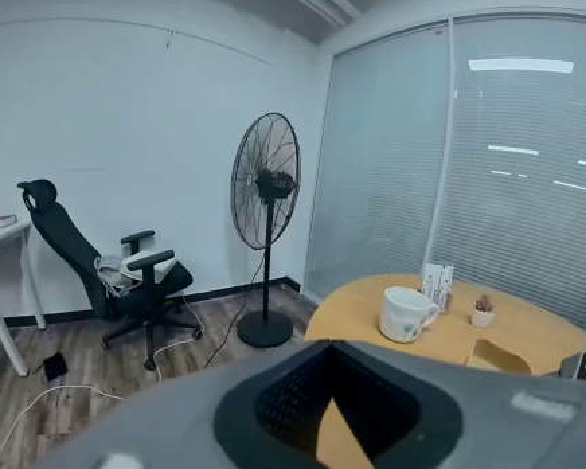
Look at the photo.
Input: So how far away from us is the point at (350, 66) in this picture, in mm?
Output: Somewhere near 1335 mm.
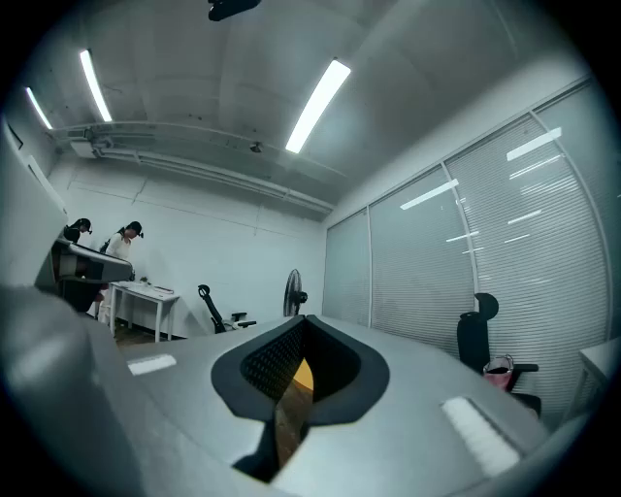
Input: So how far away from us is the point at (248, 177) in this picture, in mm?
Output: Somewhere near 2038 mm.
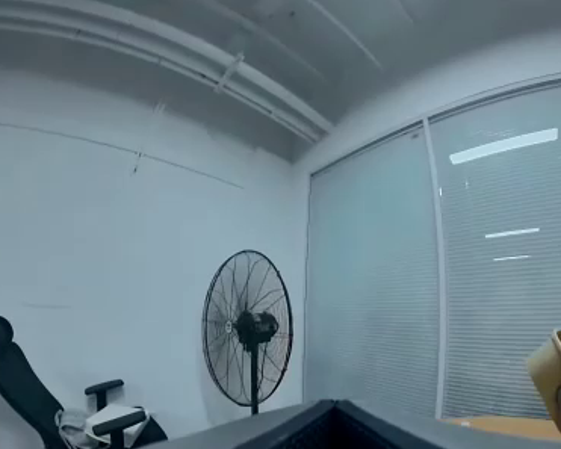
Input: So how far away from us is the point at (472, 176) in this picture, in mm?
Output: Somewhere near 936 mm.
